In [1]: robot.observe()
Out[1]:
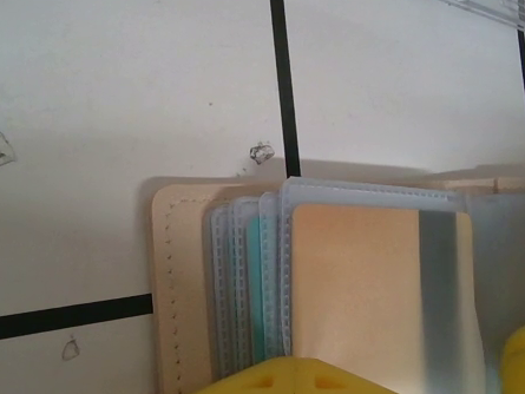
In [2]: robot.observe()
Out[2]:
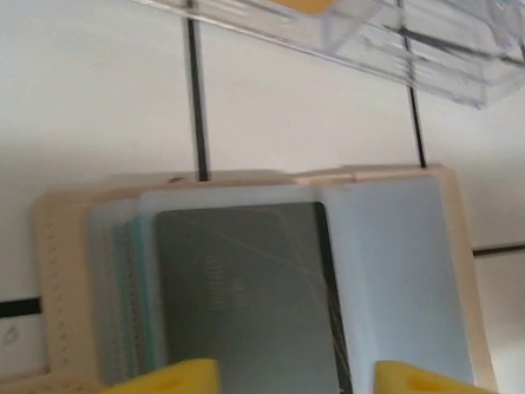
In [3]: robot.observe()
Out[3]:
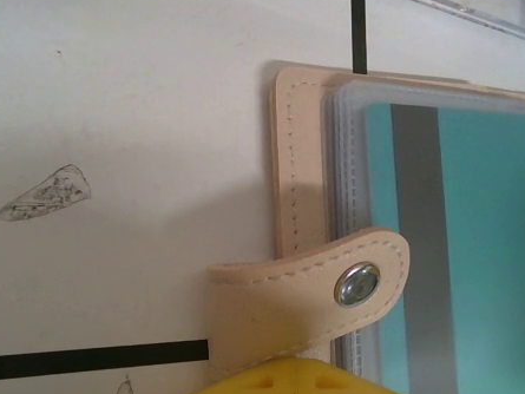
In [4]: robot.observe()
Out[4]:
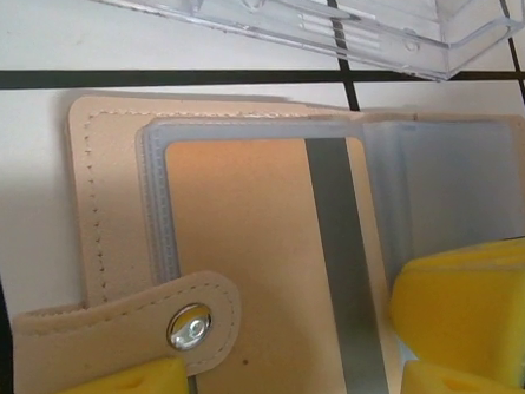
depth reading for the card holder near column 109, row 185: 10 cm.
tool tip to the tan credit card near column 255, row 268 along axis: 2 cm.
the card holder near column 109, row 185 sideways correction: Left 4 cm.
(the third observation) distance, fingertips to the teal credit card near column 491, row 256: 5 cm.
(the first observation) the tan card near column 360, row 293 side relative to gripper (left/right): Right.
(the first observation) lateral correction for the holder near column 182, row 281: Left.
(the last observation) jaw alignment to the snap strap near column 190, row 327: Left 2 cm; up 1 cm.
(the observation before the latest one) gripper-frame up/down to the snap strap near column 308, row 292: Up 2 cm.
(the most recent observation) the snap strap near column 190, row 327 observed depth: 9 cm.
